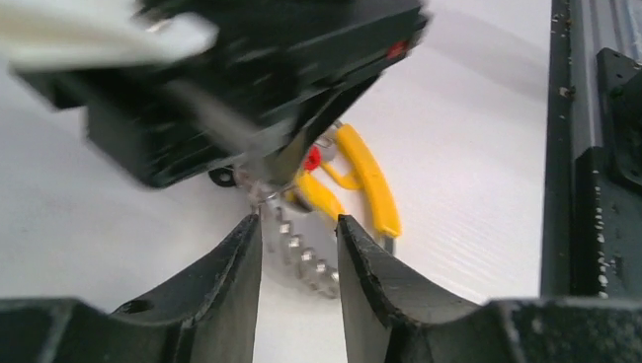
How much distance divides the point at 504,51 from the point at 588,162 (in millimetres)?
133

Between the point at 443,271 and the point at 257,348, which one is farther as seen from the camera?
the point at 443,271

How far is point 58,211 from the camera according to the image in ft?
0.660

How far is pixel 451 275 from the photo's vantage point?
0.248 metres

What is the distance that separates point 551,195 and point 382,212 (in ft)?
0.520

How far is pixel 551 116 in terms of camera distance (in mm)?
390

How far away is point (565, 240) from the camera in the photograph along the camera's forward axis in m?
0.307

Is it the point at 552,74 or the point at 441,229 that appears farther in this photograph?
the point at 552,74

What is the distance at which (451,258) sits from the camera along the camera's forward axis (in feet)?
0.836

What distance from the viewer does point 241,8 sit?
8.4 cm

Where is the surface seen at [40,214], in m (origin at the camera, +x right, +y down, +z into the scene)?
(-0.135, 0.016, 0.198)

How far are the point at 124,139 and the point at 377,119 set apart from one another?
24.1 cm

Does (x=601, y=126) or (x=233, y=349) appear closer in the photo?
(x=233, y=349)

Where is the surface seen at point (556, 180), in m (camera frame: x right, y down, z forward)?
(0.186, -0.001, 0.342)

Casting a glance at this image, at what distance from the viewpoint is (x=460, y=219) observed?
275 millimetres

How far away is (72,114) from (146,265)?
103mm

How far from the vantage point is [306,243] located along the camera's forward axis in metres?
0.216

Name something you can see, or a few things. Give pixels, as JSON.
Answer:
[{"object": "coil chain", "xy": [306, 261]}]
